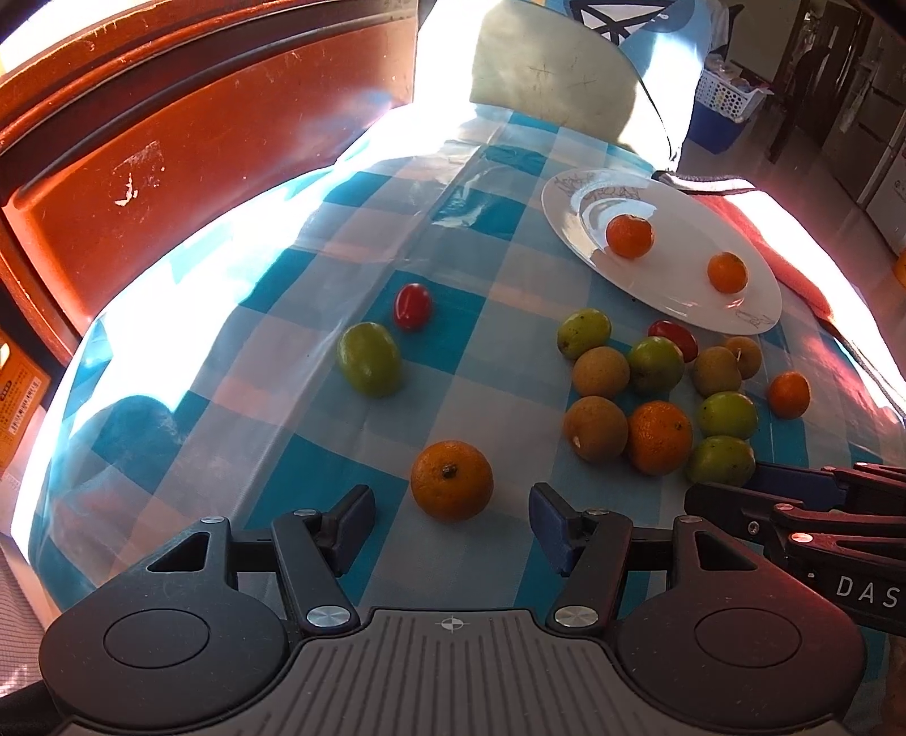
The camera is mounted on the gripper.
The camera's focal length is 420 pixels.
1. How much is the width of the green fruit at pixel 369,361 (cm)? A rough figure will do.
3 centimetres
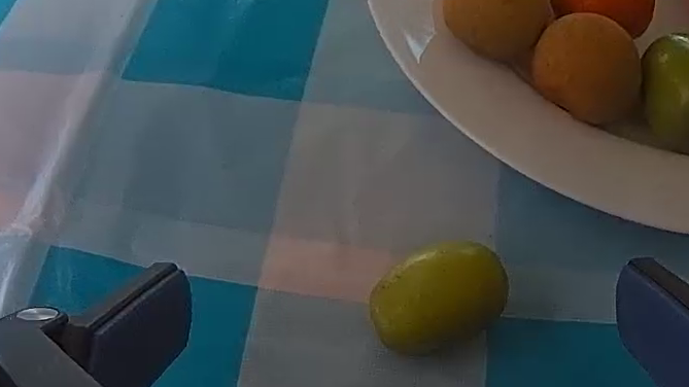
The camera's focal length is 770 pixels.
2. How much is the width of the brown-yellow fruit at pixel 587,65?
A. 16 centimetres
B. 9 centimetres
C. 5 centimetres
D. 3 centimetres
D
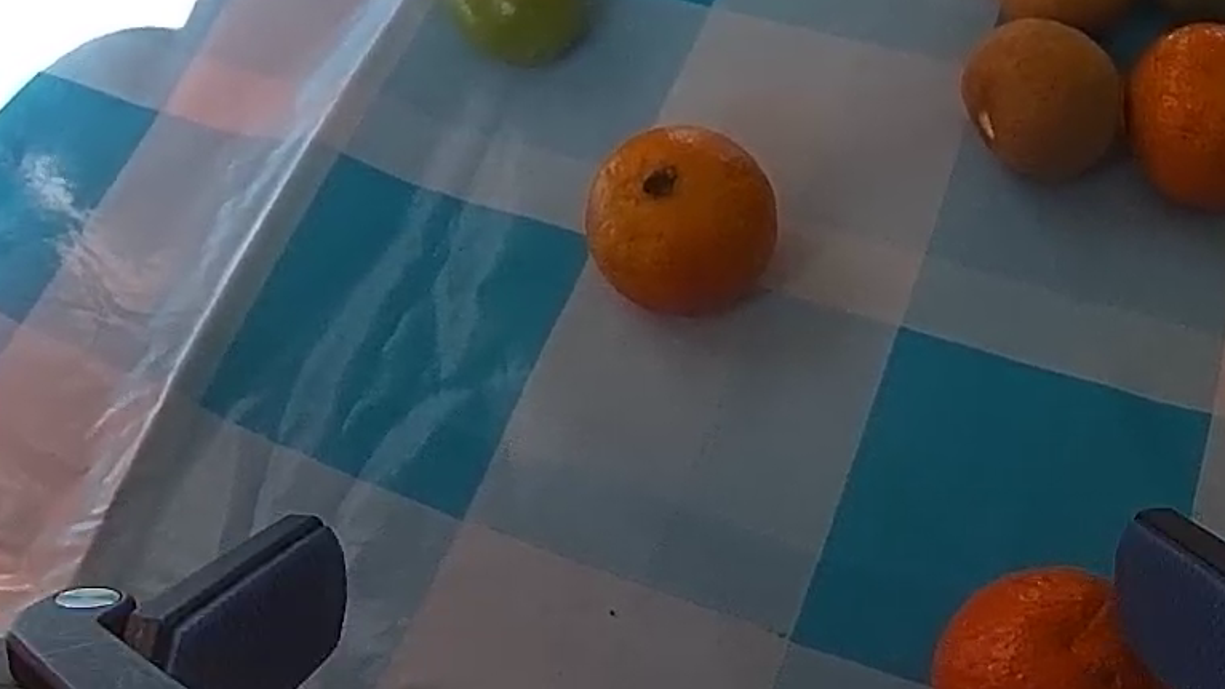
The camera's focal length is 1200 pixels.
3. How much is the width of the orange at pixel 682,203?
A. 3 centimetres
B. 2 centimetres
A
